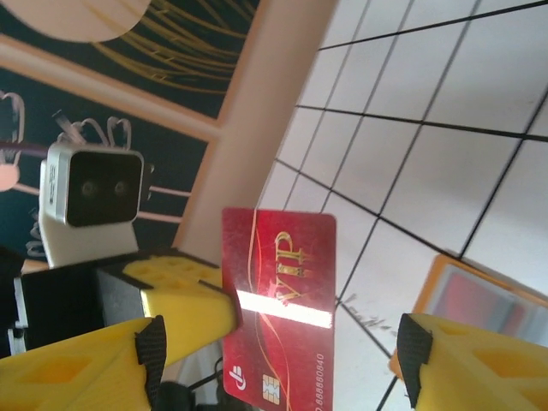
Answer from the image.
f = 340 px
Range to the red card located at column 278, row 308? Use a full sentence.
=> The distance between the lens and the red card located at column 278, row 308 is 133 mm.
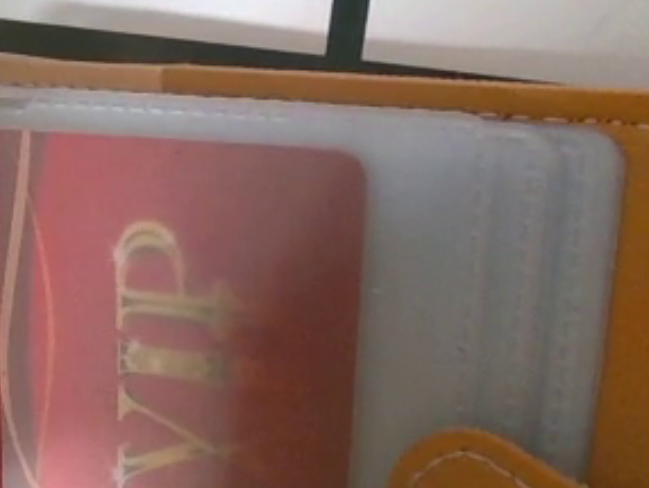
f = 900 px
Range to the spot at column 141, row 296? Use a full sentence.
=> The distance between the lens and the spot at column 141, row 296 is 89 mm.
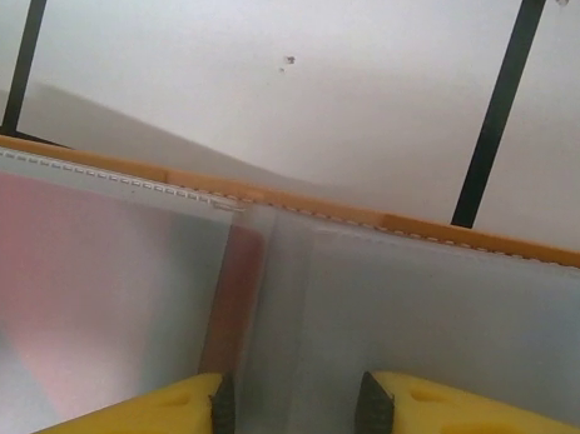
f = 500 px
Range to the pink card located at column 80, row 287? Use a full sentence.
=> The distance between the lens and the pink card located at column 80, row 287 is 96 mm.
